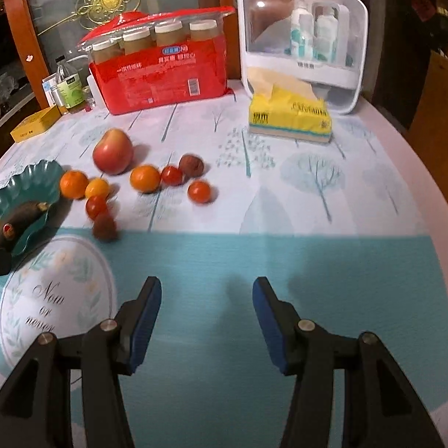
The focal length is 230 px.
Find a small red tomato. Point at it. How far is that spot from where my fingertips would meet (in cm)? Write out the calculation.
Where the fingertips would meet: at (208, 285), depth ~ 12.9 cm
Small red tomato: at (198, 191), depth ~ 25.2 cm
Ahead = object depth - fingertip depth = 25.2 - 12.9 = 12.3 cm
Right of the fingertips ~ -1.1 cm
Down from the fingertips ~ -7.2 cm
Total distance = sqrt(ahead**2 + right**2 + down**2) = sqrt(12.3**2 + (-1.1)**2 + (-7.2)**2) = 14.3 cm
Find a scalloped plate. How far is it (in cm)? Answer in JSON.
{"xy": [37, 183], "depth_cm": 33.3}
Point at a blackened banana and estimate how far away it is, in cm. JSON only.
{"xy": [25, 214], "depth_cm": 25.9}
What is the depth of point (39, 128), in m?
0.50
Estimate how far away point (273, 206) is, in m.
0.25
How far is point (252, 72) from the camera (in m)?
0.32
